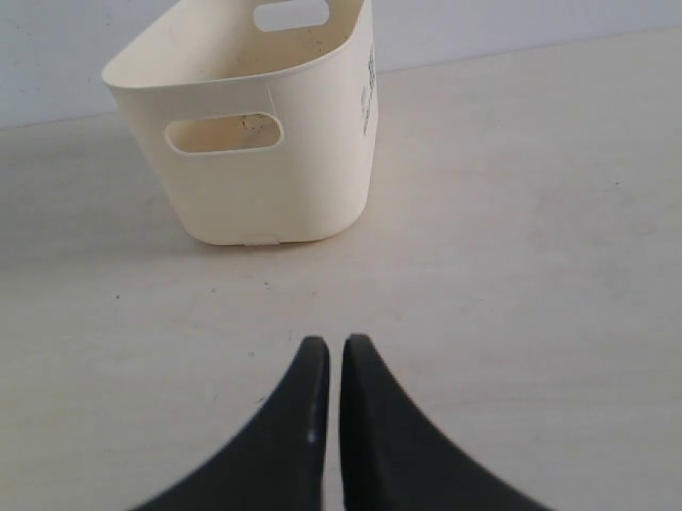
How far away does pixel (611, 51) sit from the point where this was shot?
57.7 cm
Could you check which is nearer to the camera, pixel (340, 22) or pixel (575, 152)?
pixel (575, 152)
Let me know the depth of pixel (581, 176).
41.6 cm
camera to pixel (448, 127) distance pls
51.2 cm
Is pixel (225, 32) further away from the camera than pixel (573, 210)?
yep
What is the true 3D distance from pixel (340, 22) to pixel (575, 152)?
25.0 cm
